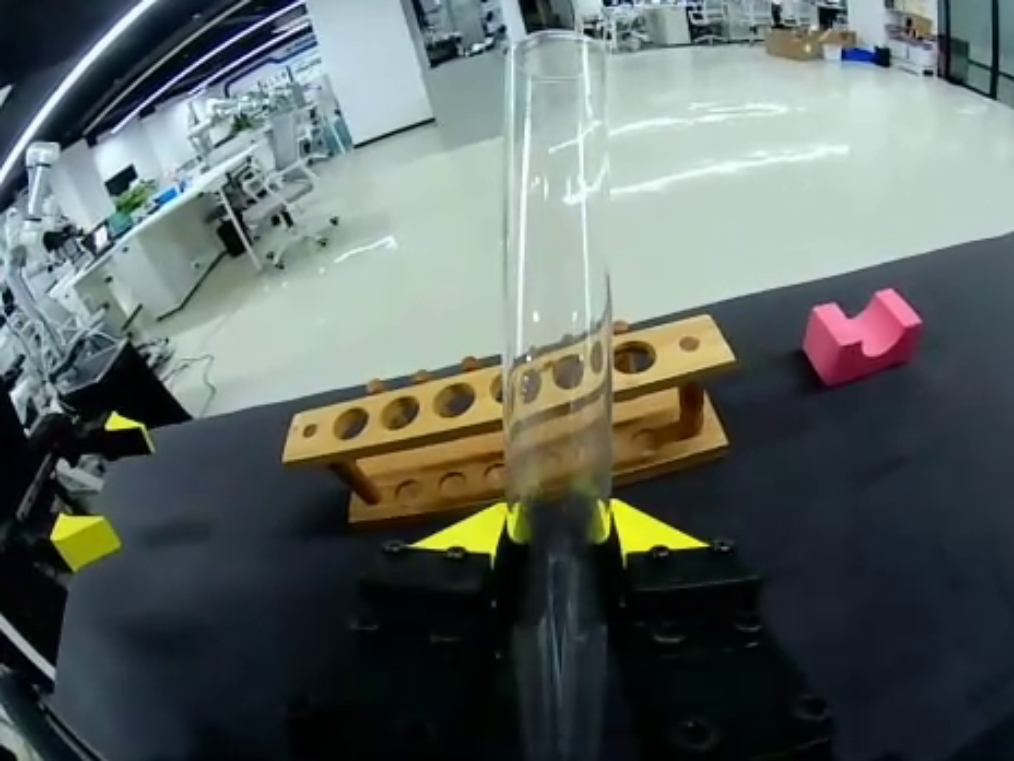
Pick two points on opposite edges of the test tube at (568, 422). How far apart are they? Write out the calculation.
Real size: about 2.3 cm
Opposite edges: (503, 422), (610, 422)
Size in pixels = 610 - 503 = 107 px
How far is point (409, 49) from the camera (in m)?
3.846
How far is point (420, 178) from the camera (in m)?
3.138
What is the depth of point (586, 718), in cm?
8.0
